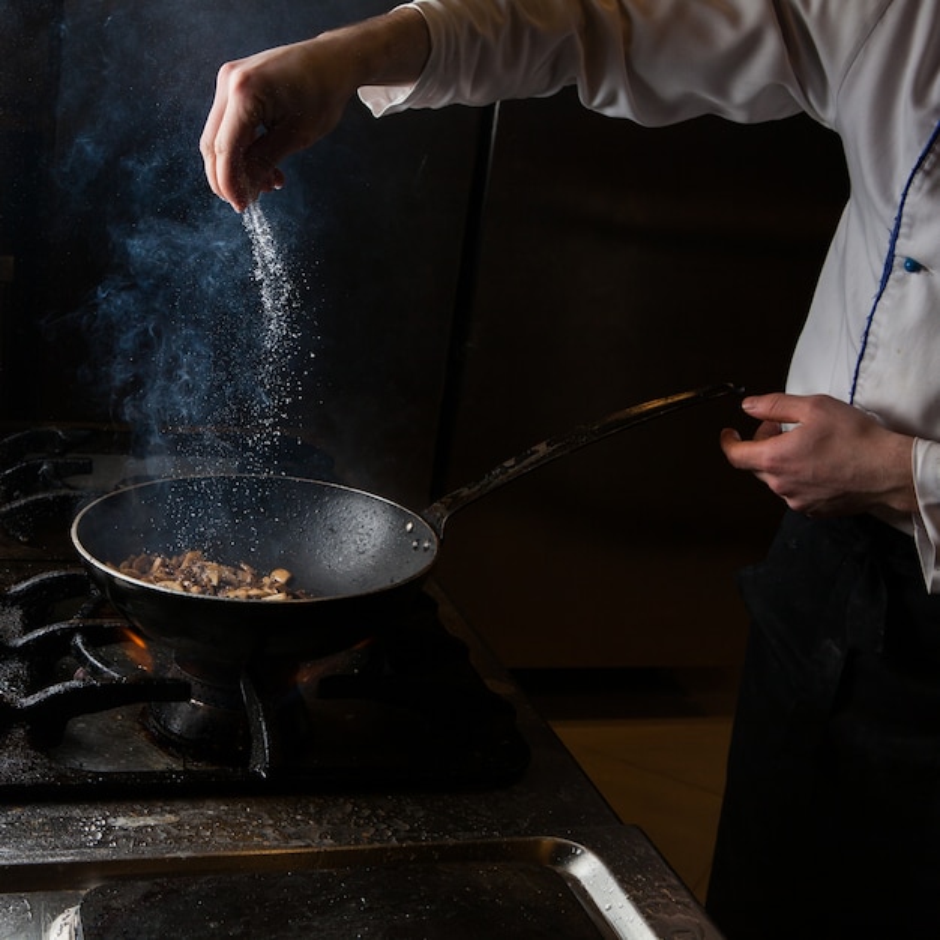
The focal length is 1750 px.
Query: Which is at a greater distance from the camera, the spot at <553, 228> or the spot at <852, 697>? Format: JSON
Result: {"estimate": "spot at <553, 228>"}
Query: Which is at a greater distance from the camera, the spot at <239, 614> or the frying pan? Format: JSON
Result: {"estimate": "frying pan"}
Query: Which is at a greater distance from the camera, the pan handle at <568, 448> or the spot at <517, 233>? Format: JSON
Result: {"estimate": "spot at <517, 233>"}
